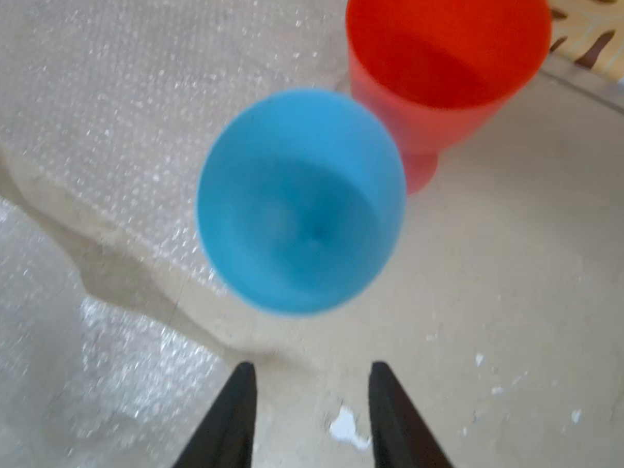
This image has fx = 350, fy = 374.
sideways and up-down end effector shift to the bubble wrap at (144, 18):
176 millimetres left and 70 millimetres up
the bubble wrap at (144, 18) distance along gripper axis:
334 millimetres
